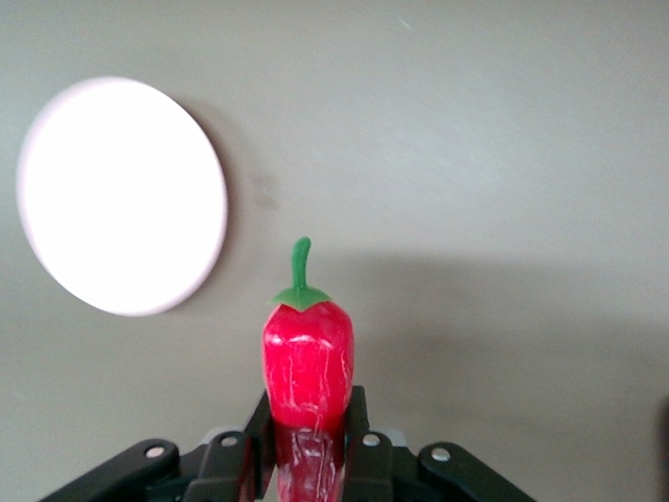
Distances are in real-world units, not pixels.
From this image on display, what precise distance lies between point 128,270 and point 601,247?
1.294 feet

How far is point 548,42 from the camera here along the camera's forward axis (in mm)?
287

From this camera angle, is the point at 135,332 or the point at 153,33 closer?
the point at 153,33

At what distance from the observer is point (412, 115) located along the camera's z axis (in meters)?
0.312

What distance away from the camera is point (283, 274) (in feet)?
1.146

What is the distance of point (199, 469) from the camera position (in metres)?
0.111

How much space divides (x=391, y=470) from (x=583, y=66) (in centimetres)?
30.6

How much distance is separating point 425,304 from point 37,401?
1.362 feet

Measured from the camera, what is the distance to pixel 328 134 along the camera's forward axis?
32.7 centimetres

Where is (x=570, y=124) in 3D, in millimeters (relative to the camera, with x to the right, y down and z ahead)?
(168, -94, 290)

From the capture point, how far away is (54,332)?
408 millimetres

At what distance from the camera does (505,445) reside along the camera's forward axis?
0.327 meters

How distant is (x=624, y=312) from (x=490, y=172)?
14.3cm

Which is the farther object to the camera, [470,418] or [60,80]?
[60,80]

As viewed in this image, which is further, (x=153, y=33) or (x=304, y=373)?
(x=153, y=33)

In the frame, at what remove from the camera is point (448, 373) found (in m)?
0.330

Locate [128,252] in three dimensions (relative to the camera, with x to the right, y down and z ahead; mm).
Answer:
(-192, -3, 368)

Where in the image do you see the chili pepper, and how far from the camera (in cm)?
(306, 382), 12.4 cm
